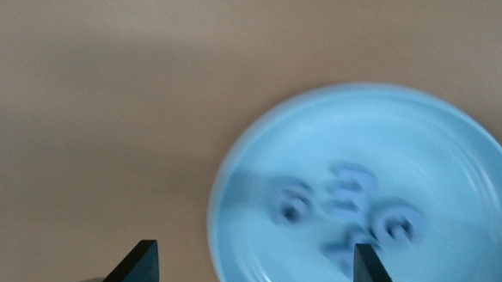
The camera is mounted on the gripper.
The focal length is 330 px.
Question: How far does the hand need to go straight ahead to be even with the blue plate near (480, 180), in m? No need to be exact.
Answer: 0.06 m

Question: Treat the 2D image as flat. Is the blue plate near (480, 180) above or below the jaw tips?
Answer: above

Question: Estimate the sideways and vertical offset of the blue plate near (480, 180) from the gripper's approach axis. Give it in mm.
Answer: right by 147 mm and up by 24 mm

